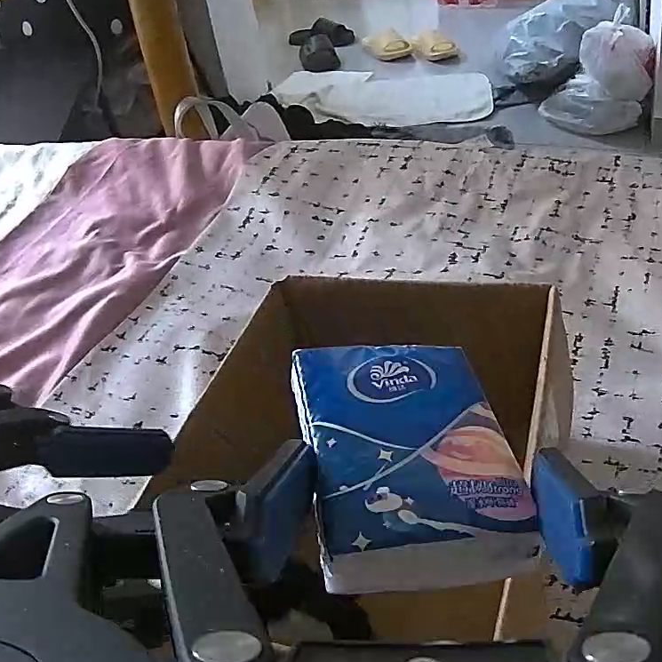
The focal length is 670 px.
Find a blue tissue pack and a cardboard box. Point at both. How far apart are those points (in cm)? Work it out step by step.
Blue tissue pack: pixel (421, 491), depth ~ 13.0 cm
Cardboard box: pixel (510, 331), depth ~ 35.1 cm
Offset across the image ~ 5.1 cm
Depth offset = 35.1 - 13.0 = 22.1 cm
Straight-line distance = sqrt(offset across the image**2 + depth offset**2) = sqrt(5.1**2 + 22.1**2) = 22.7 cm
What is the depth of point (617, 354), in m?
0.435
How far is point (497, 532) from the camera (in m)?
0.123
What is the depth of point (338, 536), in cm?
12.1
